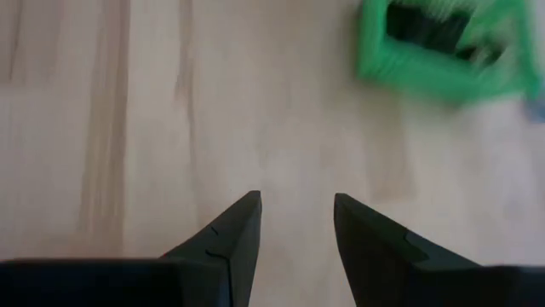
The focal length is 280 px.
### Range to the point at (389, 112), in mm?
Roughly 246 mm.

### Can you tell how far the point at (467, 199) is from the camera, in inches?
The camera is 10 in from the point at (467, 199).

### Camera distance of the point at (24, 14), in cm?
Its depth is about 19 cm.

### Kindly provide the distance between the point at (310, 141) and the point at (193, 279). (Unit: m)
I'd say 0.19 m.

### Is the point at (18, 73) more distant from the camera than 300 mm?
No.

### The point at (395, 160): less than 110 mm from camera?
No.

